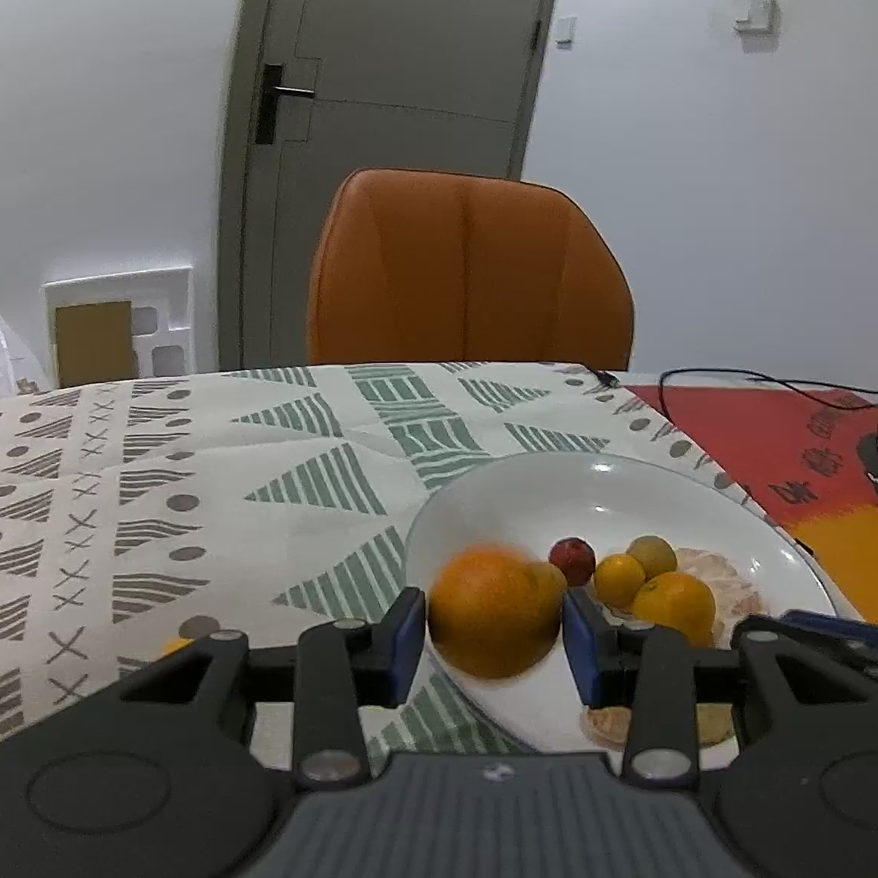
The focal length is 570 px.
> Reply with right or left: which side of the large orange near (491, 618) is the small yellow fruit near (676, 601) on in the image?
right
> Does moving the white plate near (529, 502) to where the large orange near (491, 618) is mean moving it farther from the camera or closer to the camera?
closer
> Is the large orange near (491, 618) positioned nearer to the camera than the small yellow fruit near (676, 601), or farther away from it? Answer with closer or farther.
closer
> to bring the large orange near (491, 618) to the small round brown fruit near (579, 560), closer to camera or farther from camera?
farther
> With the gripper fingers opening to 0.05 metres, is the large orange near (491, 618) too wide to fit between them? (Y/N)
N
> Locate the small yellow fruit near (676, 601) first; is the white plate near (529, 502) on its left or right side in the image?
left
